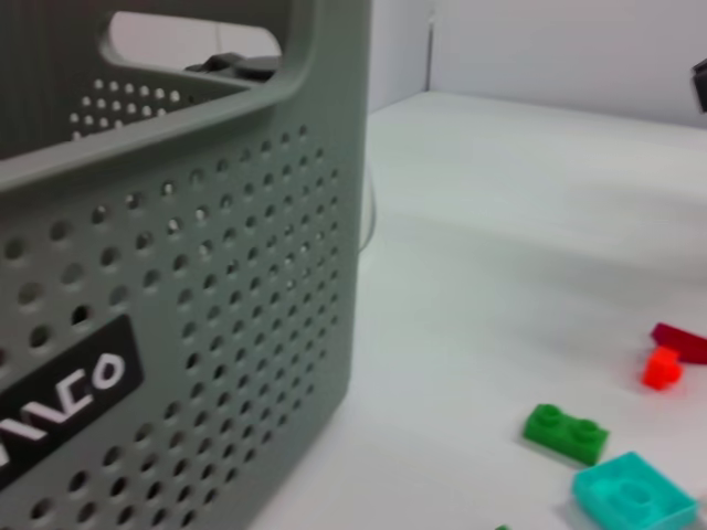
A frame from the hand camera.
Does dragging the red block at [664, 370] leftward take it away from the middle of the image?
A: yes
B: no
B: no

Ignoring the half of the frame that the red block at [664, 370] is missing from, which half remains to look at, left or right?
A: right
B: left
A: right

